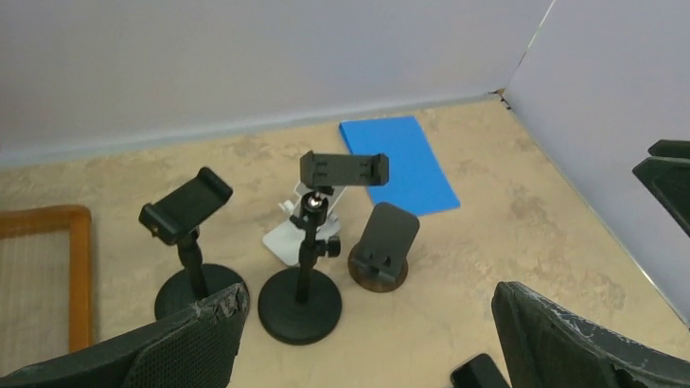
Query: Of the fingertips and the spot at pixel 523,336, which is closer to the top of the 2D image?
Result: the fingertips
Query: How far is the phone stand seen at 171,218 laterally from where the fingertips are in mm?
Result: left by 179
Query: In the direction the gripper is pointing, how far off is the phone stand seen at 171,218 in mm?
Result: 145
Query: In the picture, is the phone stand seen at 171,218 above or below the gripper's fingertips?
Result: above
